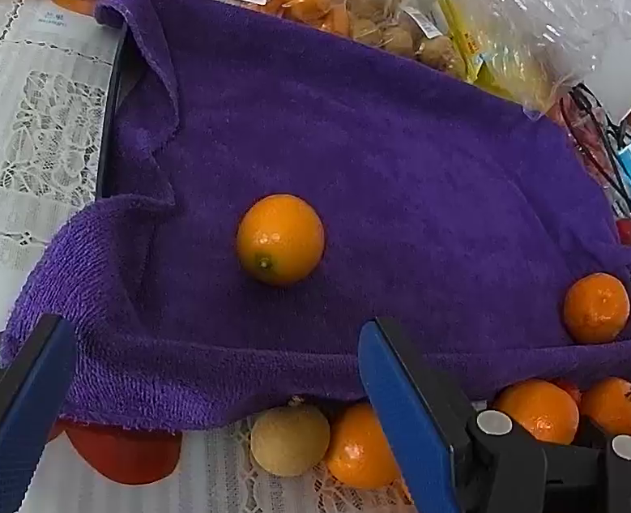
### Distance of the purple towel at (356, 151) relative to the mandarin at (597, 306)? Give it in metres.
0.168 m.

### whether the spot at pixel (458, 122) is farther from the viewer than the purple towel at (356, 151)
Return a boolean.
True

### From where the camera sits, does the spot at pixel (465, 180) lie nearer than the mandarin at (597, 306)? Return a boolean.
False

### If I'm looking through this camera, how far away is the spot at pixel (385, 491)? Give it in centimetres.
17.5 cm.

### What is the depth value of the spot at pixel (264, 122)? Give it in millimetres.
250 mm.

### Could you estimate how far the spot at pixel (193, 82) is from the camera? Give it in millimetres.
241 mm.

